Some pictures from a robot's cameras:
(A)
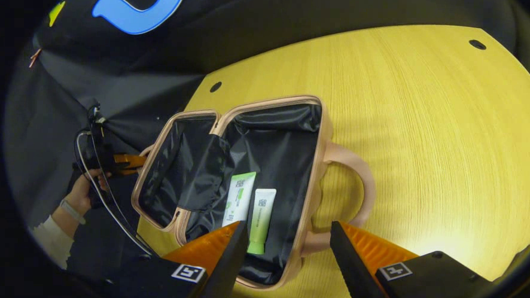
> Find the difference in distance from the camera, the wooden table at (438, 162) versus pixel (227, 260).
0.100 m
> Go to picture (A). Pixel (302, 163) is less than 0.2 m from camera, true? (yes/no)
no
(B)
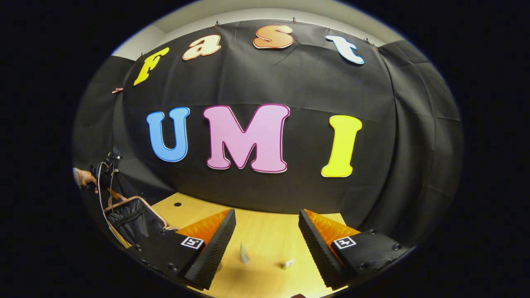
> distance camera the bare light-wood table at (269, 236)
0.469 m
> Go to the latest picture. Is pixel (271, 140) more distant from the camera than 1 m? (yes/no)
no
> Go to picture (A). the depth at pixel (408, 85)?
0.264 m
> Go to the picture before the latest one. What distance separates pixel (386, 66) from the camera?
0.310 m
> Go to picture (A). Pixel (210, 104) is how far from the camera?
0.598 m
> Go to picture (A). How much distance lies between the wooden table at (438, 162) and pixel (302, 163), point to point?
0.219 m
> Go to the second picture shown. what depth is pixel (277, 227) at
0.526 m
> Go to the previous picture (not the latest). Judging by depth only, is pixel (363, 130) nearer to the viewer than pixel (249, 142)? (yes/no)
yes
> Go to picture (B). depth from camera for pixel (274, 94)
0.451 m
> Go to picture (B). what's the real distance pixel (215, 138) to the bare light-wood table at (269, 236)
0.530 m
